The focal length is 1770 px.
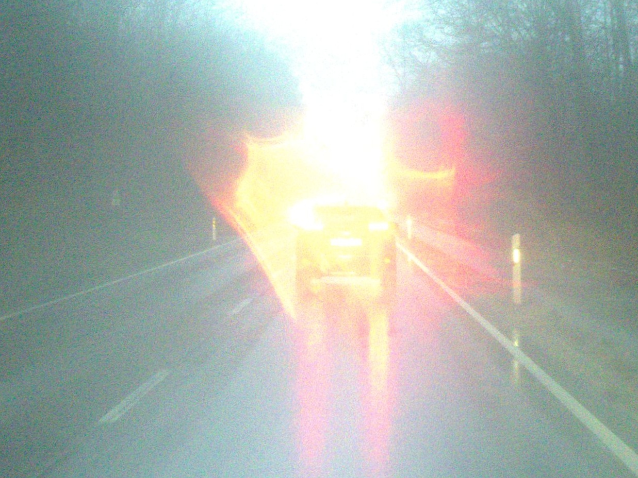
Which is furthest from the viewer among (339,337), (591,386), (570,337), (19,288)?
(339,337)

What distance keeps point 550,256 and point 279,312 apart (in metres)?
4.98

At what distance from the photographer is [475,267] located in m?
26.9

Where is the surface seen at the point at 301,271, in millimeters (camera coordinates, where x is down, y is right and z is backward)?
(539, -288, -29532)

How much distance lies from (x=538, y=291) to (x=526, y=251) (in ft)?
2.10

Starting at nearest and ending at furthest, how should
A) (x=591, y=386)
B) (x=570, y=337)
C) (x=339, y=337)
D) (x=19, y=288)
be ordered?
(x=591, y=386) < (x=570, y=337) < (x=19, y=288) < (x=339, y=337)

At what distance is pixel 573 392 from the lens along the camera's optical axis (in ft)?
47.9

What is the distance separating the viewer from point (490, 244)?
26.9 m

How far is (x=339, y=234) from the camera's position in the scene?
2945cm

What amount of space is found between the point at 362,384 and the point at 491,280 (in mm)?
3629

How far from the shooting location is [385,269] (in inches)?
1162

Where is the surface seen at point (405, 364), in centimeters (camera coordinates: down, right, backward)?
(208, 144, -2941)

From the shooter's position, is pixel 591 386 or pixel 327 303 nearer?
pixel 591 386

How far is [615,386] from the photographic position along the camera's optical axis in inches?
597

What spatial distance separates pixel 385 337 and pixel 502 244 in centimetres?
346

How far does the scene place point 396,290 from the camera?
29.5 metres

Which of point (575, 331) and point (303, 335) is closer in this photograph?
point (575, 331)

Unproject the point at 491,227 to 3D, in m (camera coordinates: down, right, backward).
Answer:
(-0.17, 2.63, -26.89)

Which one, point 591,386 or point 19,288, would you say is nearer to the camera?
point 591,386

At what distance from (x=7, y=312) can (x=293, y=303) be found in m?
5.09

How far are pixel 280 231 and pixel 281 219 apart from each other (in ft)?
0.68

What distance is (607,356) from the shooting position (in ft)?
60.8

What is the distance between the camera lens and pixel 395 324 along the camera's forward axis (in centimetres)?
2948
